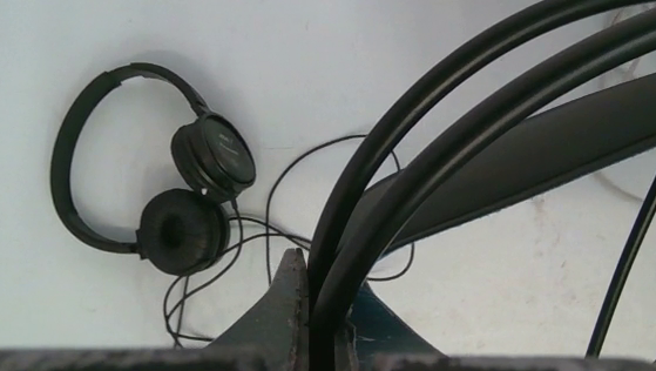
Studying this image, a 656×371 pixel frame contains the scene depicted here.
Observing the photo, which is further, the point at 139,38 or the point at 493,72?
the point at 139,38

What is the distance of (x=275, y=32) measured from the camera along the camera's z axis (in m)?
0.451

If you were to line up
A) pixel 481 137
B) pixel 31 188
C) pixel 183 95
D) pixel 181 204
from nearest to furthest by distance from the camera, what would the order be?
pixel 481 137, pixel 181 204, pixel 183 95, pixel 31 188

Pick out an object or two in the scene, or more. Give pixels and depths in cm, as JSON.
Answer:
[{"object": "headband", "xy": [594, 132], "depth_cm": 9.8}, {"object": "small thin black headphones", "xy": [171, 189], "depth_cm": 39.8}]

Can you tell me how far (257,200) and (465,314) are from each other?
19.6 cm

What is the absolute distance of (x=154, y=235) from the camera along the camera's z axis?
0.396 m

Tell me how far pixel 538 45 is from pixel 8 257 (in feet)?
1.623

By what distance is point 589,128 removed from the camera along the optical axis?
99mm

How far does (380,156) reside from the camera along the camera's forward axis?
109 mm

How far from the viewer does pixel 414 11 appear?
0.444 meters

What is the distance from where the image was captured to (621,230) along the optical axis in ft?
1.328

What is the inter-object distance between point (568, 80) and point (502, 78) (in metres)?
0.374

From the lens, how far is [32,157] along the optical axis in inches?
17.77

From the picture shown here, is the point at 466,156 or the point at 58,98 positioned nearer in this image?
the point at 466,156

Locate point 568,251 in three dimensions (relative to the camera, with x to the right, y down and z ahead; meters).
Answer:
(0.196, 0.054, 0.405)

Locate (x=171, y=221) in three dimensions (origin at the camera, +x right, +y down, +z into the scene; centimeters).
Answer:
(-12.2, 2.8, 39.3)

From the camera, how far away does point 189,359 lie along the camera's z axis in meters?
0.034

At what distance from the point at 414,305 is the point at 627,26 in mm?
352
